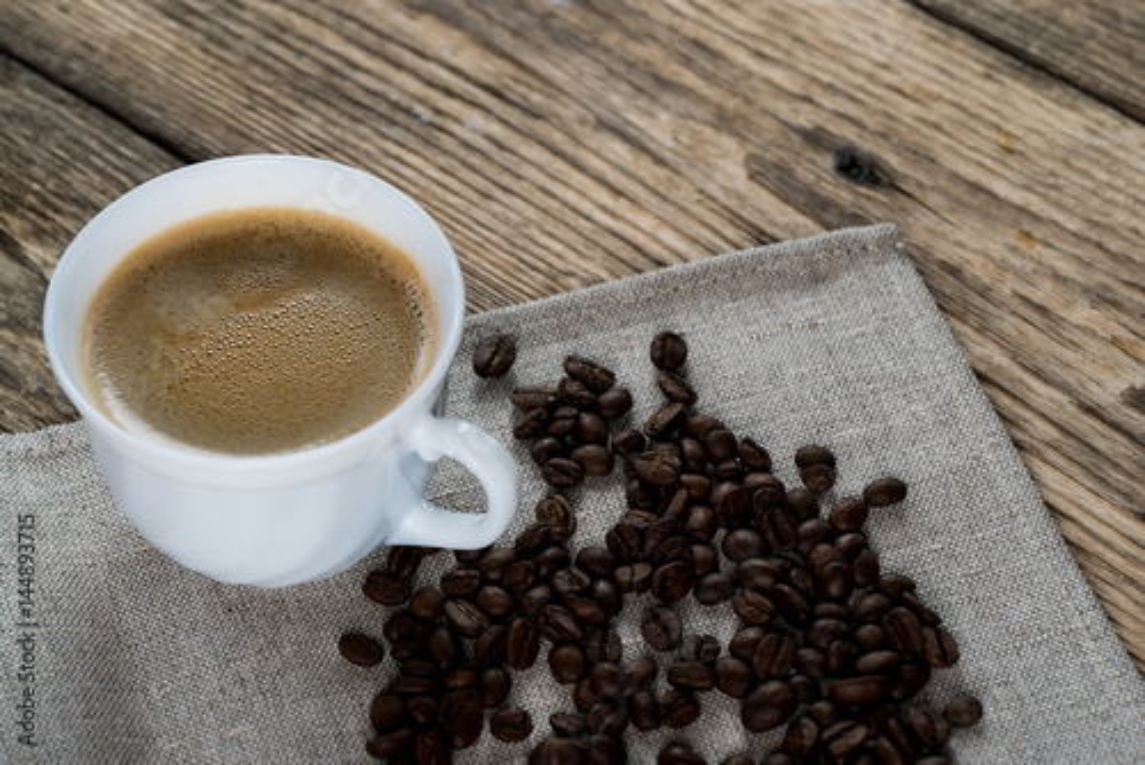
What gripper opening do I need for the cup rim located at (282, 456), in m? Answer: 0.087 metres
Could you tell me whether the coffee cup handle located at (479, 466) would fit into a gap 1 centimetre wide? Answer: no
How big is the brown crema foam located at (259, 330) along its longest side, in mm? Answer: 81 millimetres
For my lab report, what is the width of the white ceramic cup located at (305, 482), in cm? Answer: 8.9 centimetres
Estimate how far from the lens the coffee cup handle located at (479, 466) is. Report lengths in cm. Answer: 43.0 centimetres
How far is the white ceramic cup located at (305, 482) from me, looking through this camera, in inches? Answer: 16.5 inches
